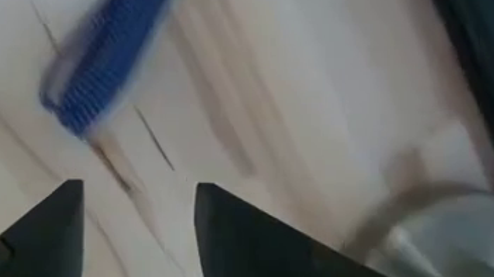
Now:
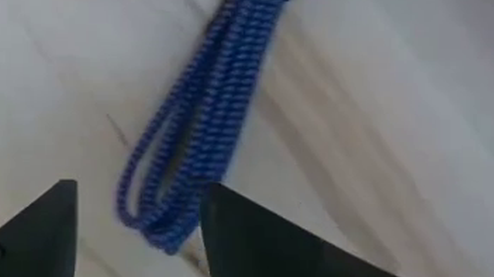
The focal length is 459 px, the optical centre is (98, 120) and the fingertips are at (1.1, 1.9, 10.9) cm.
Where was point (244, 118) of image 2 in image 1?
[153, 36]
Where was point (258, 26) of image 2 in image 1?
out of view
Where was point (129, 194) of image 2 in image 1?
[53, 86]
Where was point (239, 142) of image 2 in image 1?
[148, 54]
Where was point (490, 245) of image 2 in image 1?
[322, 158]
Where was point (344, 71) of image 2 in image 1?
[238, 6]
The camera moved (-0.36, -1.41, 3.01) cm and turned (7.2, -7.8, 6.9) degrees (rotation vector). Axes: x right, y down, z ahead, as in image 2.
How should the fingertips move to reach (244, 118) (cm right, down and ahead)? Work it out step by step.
Match in image 1: (153, 36)
Lens distortion: small
With the camera's turn undone = (153, 36) rotated by (-7.2, 7.8, -6.9) degrees = (209, 83)
Shift in x = 209 − 244 = -35 px
Pixels from centre = 209 − 98 = 111 px
Depth = (focal length × move right − pixels from centre × move ahead) ÷ shift = (459 × (-0.36) − 111 × 3.01) ÷ (-35) = (-165.24 − 334.11) ÷ (-35) = -499.35 ÷ (-35) = 14.3 cm
Right of the camera = (x − centre x) × depth ÷ focal length = (244 − 98) × 14.3 ÷ 459 = 4.5 cm
Down from the camera = (y − centre y) × depth ÷ focal length = (118 − 120) × 14.3 ÷ 459 = -0.1 cm
From the fingertips = (right, down, depth) − fingertips = (4.5, -0.1, 14.3) − (1.1, 1.9, 10.9) = (3.4, -2.0, 3.4) cm
Between the fingers? no
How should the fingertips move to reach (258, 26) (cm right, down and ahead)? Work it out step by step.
Match in image 1: out of view, so can't triangulate
Estimated depth ≈ 13.9 cm
Right of the camera = (x − centre x) × depth ÷ focal length = (258 − 98) × 13.9 ÷ 459 = 4.8 cm
Down from the camera = (y − centre y) × depth ÷ focal length = (26 − 120) × 13.9 ÷ 459 = -2.8 cm
From the fingertips = (right, down, depth) − fingertips = (4.8, -2.8, 13.9) − (1.1, 1.9, 10.9) = (3.7, -4.7, 3.0) cm
Between the fingers? no
